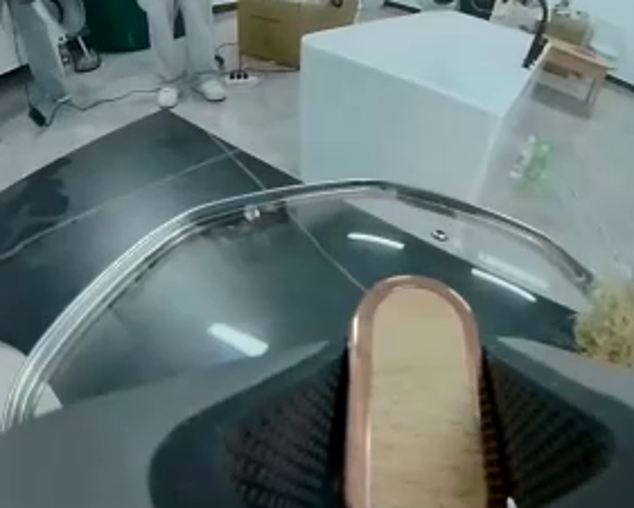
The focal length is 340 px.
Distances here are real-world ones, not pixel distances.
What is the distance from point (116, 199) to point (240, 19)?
253.9 centimetres

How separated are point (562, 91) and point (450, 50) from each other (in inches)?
87.87

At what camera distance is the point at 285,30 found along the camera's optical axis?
6.598ft

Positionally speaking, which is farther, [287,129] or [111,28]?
[111,28]

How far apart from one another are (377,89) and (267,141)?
79.0 centimetres

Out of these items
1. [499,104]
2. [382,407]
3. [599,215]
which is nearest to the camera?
[382,407]

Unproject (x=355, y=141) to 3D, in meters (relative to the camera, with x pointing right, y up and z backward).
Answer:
(0.122, 0.383, -1.114)

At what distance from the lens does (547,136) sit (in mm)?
1766

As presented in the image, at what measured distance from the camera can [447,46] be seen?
3.619 feet

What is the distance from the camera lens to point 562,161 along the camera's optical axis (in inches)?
62.52

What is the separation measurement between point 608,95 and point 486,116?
320.7 cm

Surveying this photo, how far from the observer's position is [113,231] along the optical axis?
20.6cm

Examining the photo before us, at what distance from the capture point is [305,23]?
6.428 ft

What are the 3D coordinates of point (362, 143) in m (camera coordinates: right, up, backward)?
(0.143, 0.371, -1.101)

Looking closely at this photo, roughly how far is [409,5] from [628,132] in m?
3.237

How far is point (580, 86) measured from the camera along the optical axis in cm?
235.5

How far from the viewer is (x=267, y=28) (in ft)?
6.772

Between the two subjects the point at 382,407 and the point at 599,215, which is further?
the point at 599,215

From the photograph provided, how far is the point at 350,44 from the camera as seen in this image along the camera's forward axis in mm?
1014

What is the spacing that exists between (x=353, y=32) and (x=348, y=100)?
34.3 centimetres

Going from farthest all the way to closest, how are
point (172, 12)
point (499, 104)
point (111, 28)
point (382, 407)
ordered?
1. point (111, 28)
2. point (172, 12)
3. point (499, 104)
4. point (382, 407)

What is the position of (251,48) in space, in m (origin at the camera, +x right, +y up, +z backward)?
(-0.548, 1.462, -2.247)

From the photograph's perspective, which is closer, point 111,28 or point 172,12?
point 172,12
